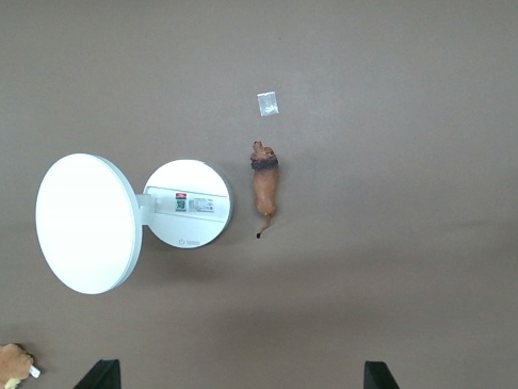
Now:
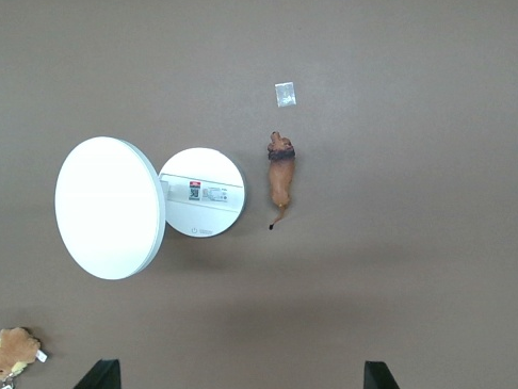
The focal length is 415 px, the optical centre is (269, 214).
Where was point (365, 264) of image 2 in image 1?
[353, 270]
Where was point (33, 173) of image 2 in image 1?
[21, 190]
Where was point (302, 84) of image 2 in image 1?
[284, 93]
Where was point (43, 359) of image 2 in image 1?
[36, 375]
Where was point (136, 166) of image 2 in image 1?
[112, 182]
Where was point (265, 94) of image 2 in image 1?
[248, 104]
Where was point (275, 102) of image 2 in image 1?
[258, 112]
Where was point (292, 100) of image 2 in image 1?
[275, 109]
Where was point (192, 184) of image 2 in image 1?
[178, 196]
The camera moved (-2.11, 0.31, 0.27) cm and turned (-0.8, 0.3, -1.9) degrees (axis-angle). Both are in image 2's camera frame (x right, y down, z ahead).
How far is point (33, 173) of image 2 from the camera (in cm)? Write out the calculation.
Same point in image 1: (21, 190)
Lens distortion: small
Without the rotation = (21, 190) rotated by (0.8, -0.3, 1.9) degrees = (19, 176)
Disparity in x = 19 - 33 = -14 px
Pixels from centre = 19 - 269 = -250 px
Depth = (focal length · move right - pixels from centre · move ahead) / disparity = (415 · (-2.11) - (-250) · 0.27) / (-14) = (-875.65 - (-67.5)) / (-14) = -808.15 / (-14) = 57.7 cm
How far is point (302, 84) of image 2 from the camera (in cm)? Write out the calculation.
Same point in image 1: (284, 93)
Lens distortion: small
Without the rotation = (284, 93) rotated by (0.8, -0.3, 1.9) degrees = (286, 87)
Disparity in x = 286 - 302 = -16 px
Pixels from centre = 286 - 269 = 17 px
Depth = (focal length · move right - pixels from centre · move ahead) / disparity = (415 · (-2.11) - 17 · 0.27) / (-16) = (-875.65 - 4.59) / (-16) = -880.24 / (-16) = 55.0 cm
